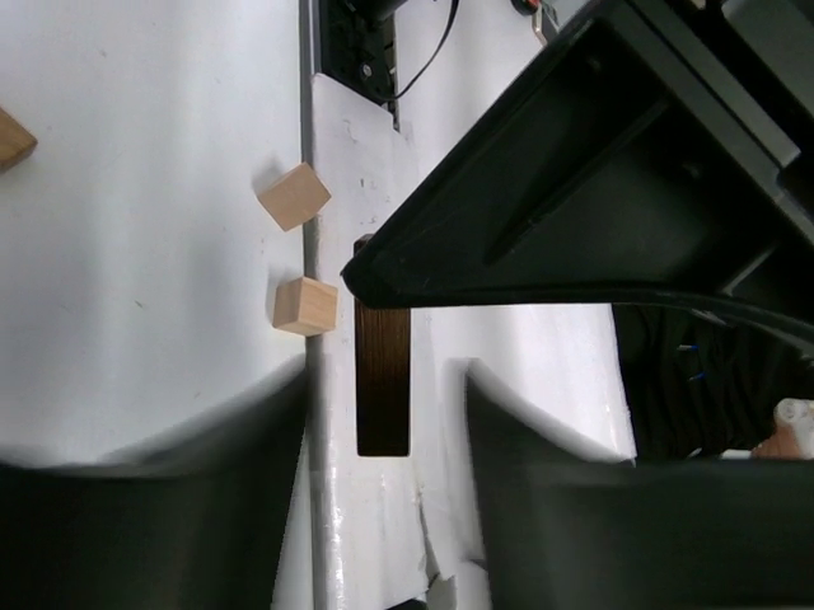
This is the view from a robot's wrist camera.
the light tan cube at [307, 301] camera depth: 12.5 in
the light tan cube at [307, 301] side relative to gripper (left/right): left
